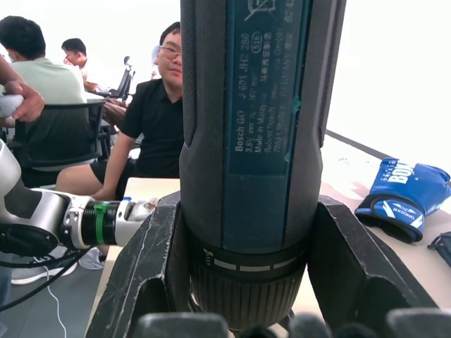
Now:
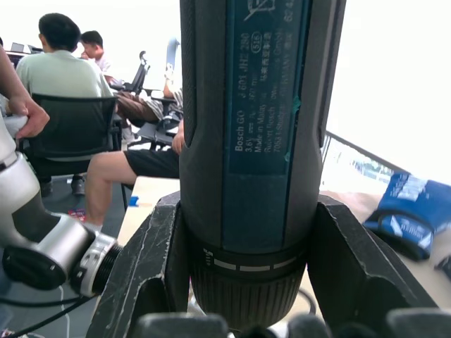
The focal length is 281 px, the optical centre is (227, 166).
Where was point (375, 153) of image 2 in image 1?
[363, 143]
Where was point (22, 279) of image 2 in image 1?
moved
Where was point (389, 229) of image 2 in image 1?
[382, 213]
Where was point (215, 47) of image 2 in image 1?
on the gripper
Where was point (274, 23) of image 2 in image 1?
on the gripper
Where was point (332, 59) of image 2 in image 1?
on the gripper
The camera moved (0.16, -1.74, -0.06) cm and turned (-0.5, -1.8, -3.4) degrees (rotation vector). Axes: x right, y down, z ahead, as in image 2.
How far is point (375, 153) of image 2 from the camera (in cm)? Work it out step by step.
Match in image 1: (363, 143)
Lens distortion: small
With the camera's turn undone = (363, 143) rotated by (0.5, 1.8, 3.4) degrees = (375, 149)
Shift in y = 149 - 153 = -4 px, too small to triangulate
Estimated depth ≈ 109.7 cm
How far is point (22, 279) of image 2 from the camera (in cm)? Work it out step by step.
Match in image 1: it moved, so can't triangulate
Estimated depth ≈ 27.1 cm
